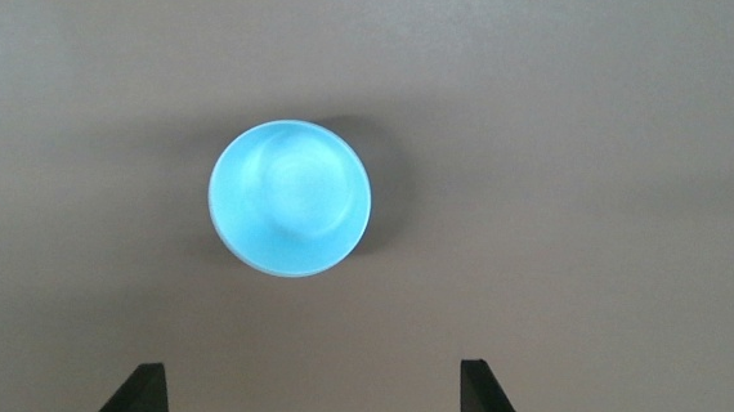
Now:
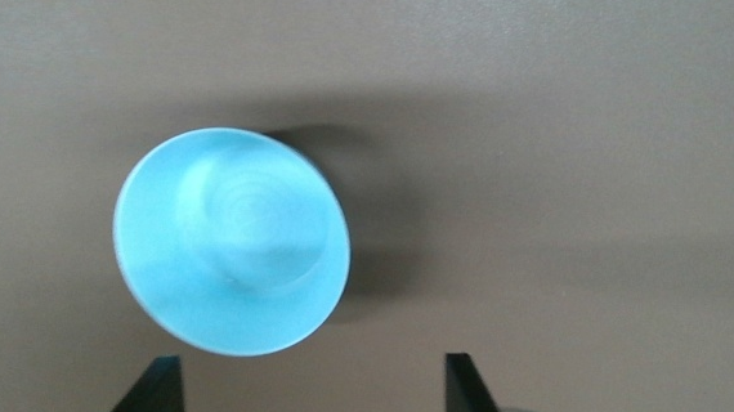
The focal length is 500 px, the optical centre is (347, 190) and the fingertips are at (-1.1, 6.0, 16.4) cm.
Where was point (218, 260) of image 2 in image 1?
[270, 215]
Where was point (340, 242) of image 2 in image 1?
[364, 197]
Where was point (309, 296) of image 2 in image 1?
[339, 235]
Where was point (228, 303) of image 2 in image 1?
[280, 243]
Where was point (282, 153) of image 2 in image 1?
[320, 136]
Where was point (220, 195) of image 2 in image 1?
[272, 170]
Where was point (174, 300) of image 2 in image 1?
[243, 241]
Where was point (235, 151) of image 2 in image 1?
[282, 138]
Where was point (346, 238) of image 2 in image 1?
[369, 193]
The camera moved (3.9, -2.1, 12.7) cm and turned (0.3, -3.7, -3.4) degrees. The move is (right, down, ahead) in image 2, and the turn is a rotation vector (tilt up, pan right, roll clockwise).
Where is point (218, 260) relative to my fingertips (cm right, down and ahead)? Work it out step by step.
Match in image 1: (270, 215)
Lens distortion: small
With the camera's turn undone = (270, 215) rotated by (-0.3, 3.7, 3.4) degrees = (301, 214)
Shift in x = 301 - 218 = 83 px
Pixels from centre = 301 - 347 = -46 px
Depth = (focal length · move right - pixels from centre · move ahead) / shift = (500 · 3.9 - (-46) · 12.7) / 83 = (1950 - (-584.2)) / 83 = 2534.2 / 83 = 30.5 cm
Right of the camera = (x - centre x) · depth / focal length = (218 - 347) · 30.5 / 500 = -7.9 cm
Down from the camera = (y - centre y) · depth / focal length = (260 - 190) · 30.5 / 500 = 4.3 cm
Offset = (right, down, depth) - fingertips = (-7.9, 4.3, 30.5) - (-1.1, 6.0, 16.4) = (-6.8, -1.7, 14.1) cm
Between the fingers? no
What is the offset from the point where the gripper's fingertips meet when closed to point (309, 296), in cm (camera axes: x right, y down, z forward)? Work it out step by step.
Match in image 1: (339, 235)
Lens distortion: small
With the camera's turn undone = (339, 235) rotated by (-0.3, 3.7, 3.4) degrees = (369, 238)
Shift in x = 369 - 309 = 60 px
Pixels from centre = 369 - 347 = 22 px
Depth = (focal length · move right - pixels from centre · move ahead) / shift = (500 · 3.9 - 22 · 12.7) / 60 = (1950 - 279.4) / 60 = 1670.6 / 60 = 27.8 cm
Right of the camera = (x - centre x) · depth / focal length = (309 - 347) · 27.8 / 500 = -2.1 cm
Down from the camera = (y - centre y) · depth / focal length = (296 - 190) · 27.8 / 500 = 5.9 cm
Offset = (right, down, depth) - fingertips = (-2.1, 5.9, 27.8) - (-1.1, 6.0, 16.4) = (-1.0, -0.1, 11.4) cm
Between the fingers? no
